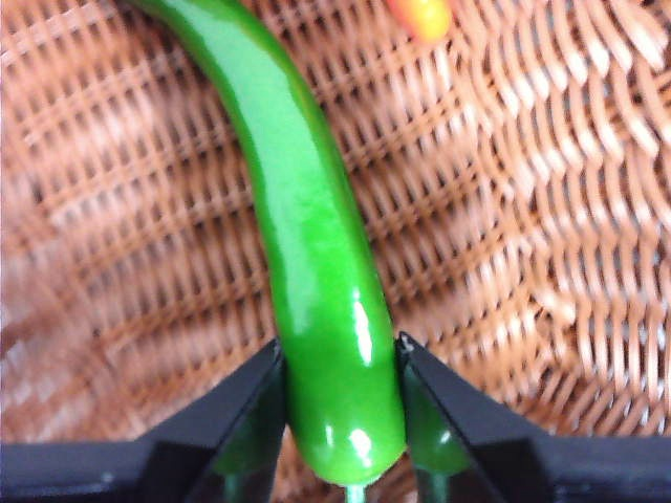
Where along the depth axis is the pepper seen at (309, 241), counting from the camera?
Looks like 110mm.
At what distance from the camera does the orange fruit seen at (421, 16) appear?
Its depth is about 130mm.
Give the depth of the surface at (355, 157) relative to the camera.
Somewhere near 142mm.
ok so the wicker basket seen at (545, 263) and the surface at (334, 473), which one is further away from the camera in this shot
The wicker basket seen at (545, 263) is further away.
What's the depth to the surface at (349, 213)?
Roughly 114mm.
